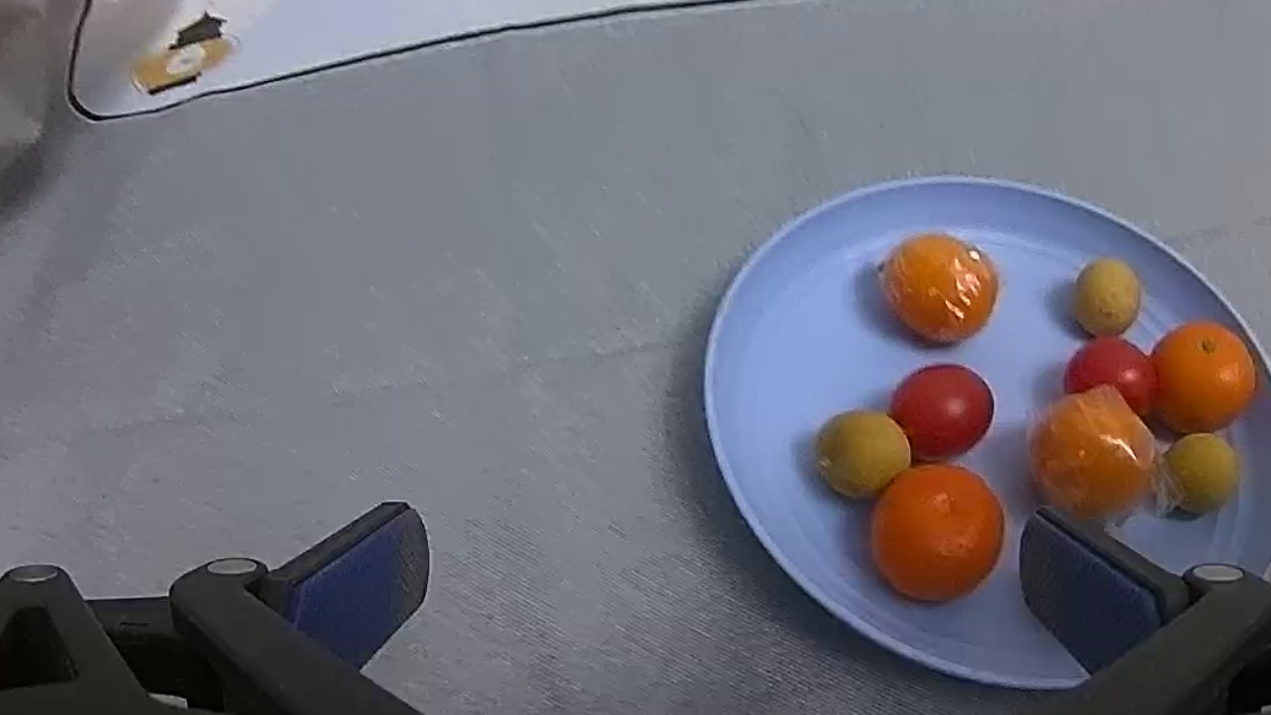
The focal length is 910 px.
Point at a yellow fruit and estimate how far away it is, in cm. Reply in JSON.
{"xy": [863, 451], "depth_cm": 26.5}
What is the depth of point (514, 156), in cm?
38.4
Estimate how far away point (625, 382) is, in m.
0.31
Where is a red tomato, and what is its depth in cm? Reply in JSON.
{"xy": [942, 410], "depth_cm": 27.4}
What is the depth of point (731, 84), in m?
0.42
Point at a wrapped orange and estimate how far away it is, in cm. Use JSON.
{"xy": [1093, 455], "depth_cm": 25.3}
